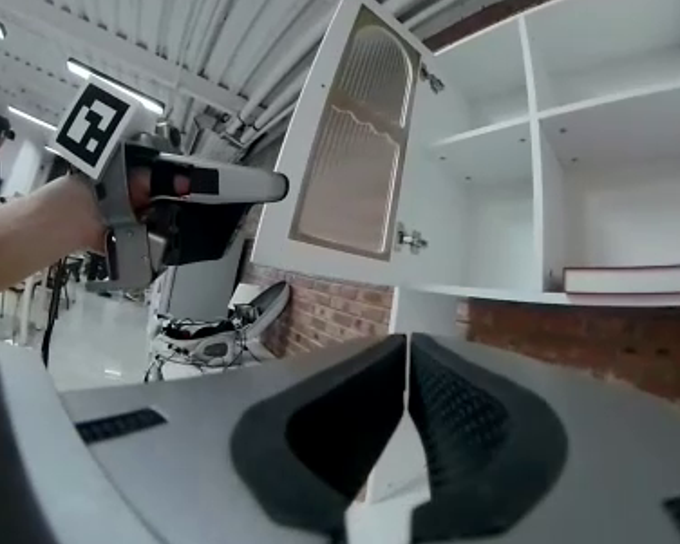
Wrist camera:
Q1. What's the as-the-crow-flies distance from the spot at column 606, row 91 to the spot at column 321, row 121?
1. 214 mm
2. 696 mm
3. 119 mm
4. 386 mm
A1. 2

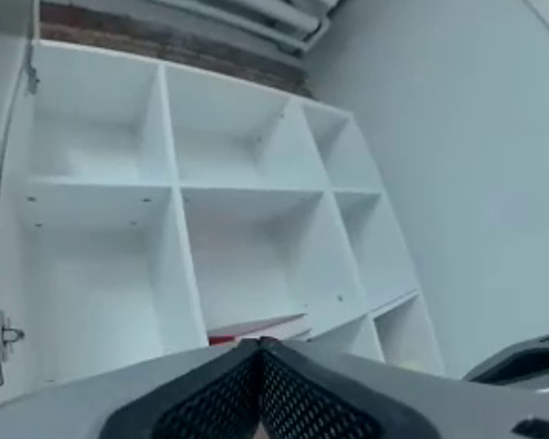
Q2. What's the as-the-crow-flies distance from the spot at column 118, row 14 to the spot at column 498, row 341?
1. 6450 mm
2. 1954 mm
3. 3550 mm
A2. 2

